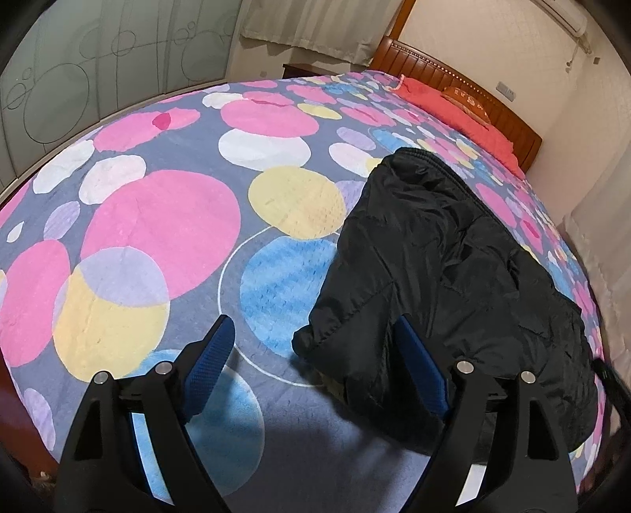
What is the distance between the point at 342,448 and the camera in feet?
0.382

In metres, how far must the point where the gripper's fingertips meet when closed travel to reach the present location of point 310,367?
0.044

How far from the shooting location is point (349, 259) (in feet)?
0.504

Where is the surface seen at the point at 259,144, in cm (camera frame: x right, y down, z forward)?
(-7.4, -14.5, 29.1)

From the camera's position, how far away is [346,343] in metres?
0.113

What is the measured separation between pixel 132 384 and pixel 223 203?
0.593 feet

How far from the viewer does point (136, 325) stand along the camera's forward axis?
4.85 inches

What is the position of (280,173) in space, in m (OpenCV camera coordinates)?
(-0.040, -0.092, 0.263)

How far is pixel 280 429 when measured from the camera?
11.6 centimetres

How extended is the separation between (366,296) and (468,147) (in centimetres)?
109.2

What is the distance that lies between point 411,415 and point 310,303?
107 millimetres

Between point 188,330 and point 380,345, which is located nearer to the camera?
point 380,345

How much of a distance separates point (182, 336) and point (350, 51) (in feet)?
6.762

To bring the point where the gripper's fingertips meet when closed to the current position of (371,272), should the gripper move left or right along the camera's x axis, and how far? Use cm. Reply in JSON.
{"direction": "right", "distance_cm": 3.4}

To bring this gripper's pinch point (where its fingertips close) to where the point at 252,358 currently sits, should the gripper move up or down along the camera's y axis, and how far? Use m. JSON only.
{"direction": "down", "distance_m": 0.030}

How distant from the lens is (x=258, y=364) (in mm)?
139

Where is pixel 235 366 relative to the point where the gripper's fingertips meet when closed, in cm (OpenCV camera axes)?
(-4.9, 3.4, 0.3)

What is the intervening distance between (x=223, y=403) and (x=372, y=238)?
145 millimetres

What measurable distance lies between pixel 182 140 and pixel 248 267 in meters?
0.212

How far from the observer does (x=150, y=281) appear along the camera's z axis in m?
0.145

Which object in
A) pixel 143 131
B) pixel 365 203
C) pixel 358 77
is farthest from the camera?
pixel 358 77

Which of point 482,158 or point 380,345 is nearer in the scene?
point 380,345

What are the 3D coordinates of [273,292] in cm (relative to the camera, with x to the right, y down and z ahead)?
(-3.1, 2.7, 17.5)

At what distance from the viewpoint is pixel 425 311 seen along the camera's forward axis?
139 millimetres

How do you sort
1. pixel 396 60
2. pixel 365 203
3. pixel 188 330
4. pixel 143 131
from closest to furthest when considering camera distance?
pixel 188 330
pixel 365 203
pixel 143 131
pixel 396 60

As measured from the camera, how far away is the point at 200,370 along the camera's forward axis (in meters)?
0.074
